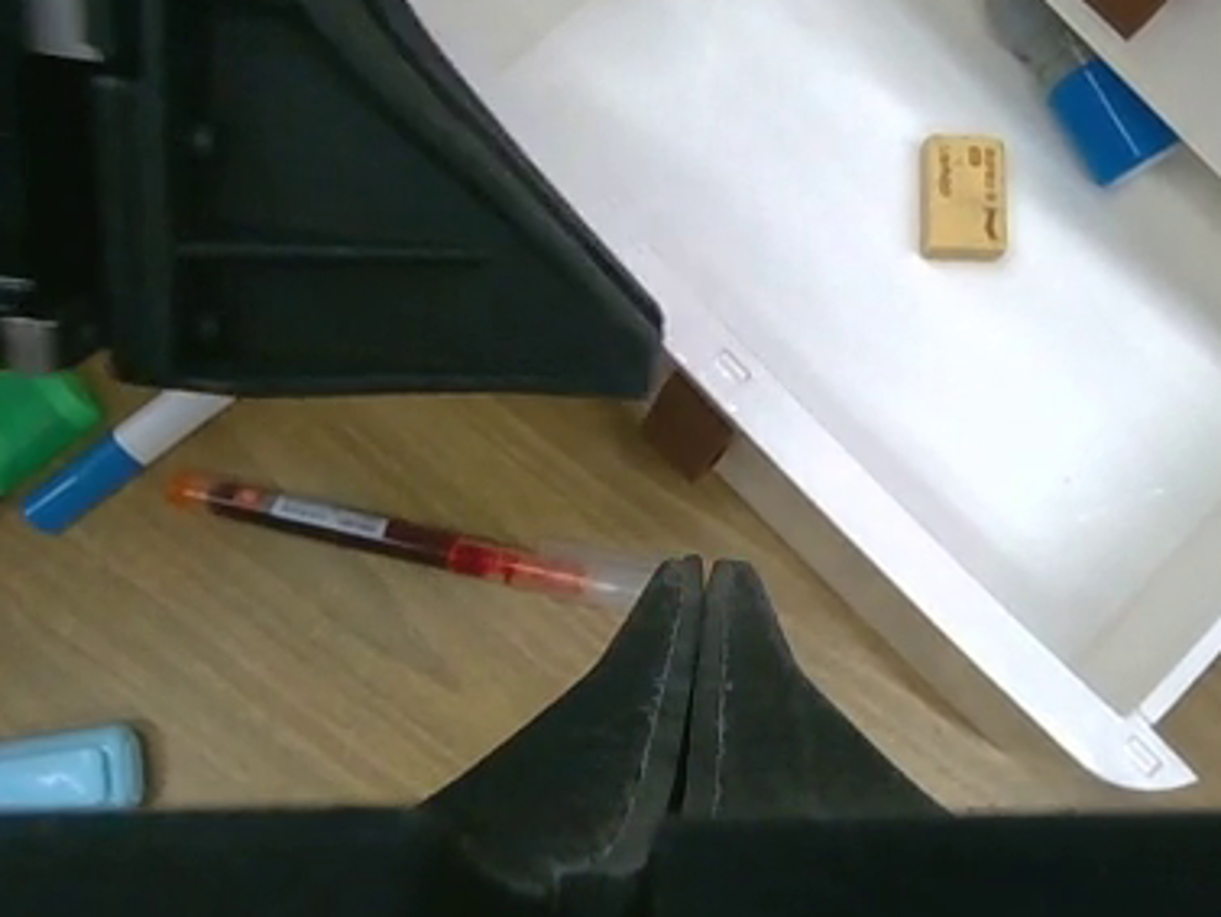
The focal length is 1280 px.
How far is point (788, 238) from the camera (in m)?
0.36
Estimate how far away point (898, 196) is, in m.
0.36
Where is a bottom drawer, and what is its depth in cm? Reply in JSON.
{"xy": [1057, 458], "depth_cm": 35.5}
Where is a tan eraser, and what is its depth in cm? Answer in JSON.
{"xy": [963, 166], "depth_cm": 35.2}
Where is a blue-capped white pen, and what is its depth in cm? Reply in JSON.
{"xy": [163, 419], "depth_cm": 33.5}
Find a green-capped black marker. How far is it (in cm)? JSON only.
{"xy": [14, 426], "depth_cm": 32.5}
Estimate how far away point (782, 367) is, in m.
0.35
